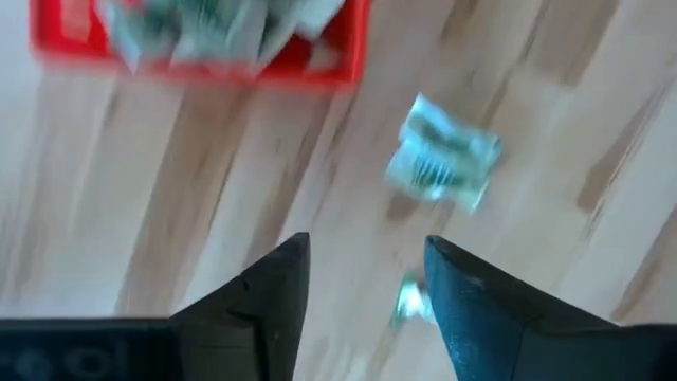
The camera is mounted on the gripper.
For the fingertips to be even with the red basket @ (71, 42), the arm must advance 7.8cm.
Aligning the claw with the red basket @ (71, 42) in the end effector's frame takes 13.8cm left and 6.8cm up.
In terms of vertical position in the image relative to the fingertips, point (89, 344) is further down.
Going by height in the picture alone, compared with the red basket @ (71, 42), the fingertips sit lower.
